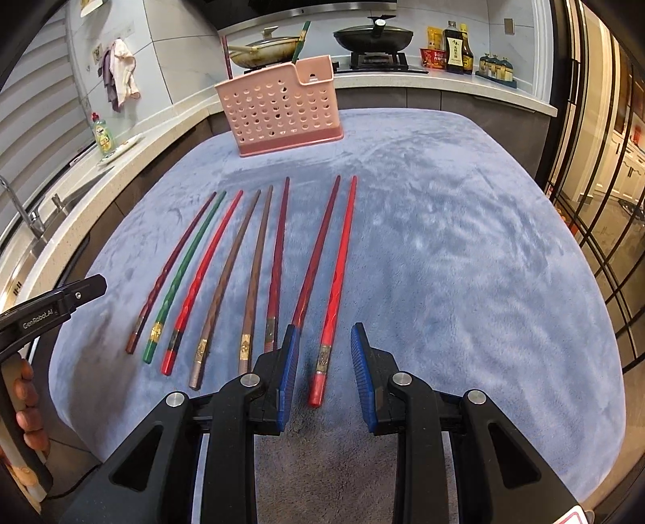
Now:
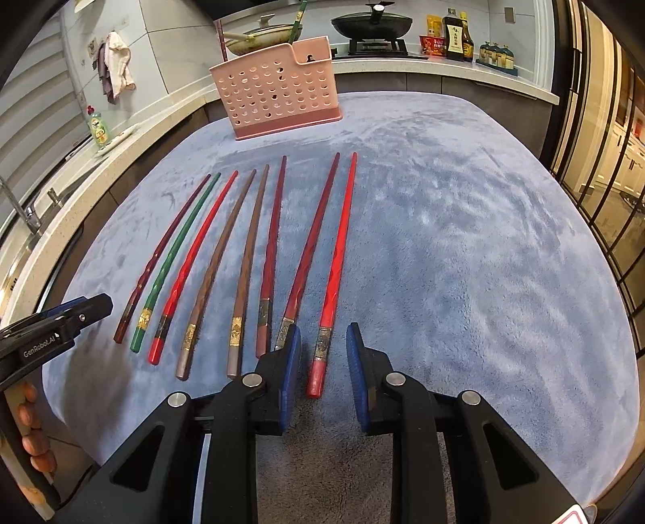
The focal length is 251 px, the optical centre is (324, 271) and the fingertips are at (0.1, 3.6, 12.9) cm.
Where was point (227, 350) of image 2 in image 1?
[237, 364]
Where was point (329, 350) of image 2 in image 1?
[329, 365]
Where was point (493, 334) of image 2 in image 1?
[476, 351]
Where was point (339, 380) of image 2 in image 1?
[337, 391]
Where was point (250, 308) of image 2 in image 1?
[258, 326]
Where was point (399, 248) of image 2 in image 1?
[393, 272]
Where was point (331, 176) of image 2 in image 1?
[332, 199]
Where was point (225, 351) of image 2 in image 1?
[235, 365]
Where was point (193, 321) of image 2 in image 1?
[204, 336]
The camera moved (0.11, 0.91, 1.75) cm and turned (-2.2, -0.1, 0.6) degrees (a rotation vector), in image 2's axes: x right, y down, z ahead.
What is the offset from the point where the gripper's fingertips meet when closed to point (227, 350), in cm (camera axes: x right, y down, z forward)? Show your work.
In image 1: (237, 364)
Lens distortion: small
Without the rotation = (237, 364) rotated by (2.2, 0.1, -0.6) degrees = (240, 354)
Disparity in x = 240 - 227 = 13 px
Pixels from centre = 240 - 324 = -84 px
Depth = (focal length × move right - pixels from centre × move ahead) / disparity = (251 × 0.11 - (-84) × 1.75) / 13 = (27.61 - (-147)) / 13 = 174.61 / 13 = 13.4 cm
Right of the camera ≈ -5.7 cm
Down from the camera ≈ 4.7 cm
From the fingertips = (right, down, depth) - fingertips = (-5.7, 4.7, 13.4) - (0.1, 3.6, 12.9) = (-5.8, 1.1, 0.5) cm
Would the fingertips close on that exact spot? no
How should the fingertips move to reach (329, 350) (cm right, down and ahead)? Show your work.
In image 1: (329, 365)
Lens distortion: small
Without the rotation = (329, 365) rotated by (2.2, 0.1, -0.6) degrees = (330, 354)
Disparity in y = 354 - 350 = 4 px, too small to triangulate
Depth by eye ≈ 13.4 cm
Right of the camera ≈ 0.3 cm
Down from the camera ≈ 4.4 cm
From the fingertips = (right, down, depth) - fingertips = (0.3, 4.4, 13.4) - (0.1, 3.6, 12.9) = (0.2, 0.8, 0.5) cm
Would the fingertips close on that exact spot? yes
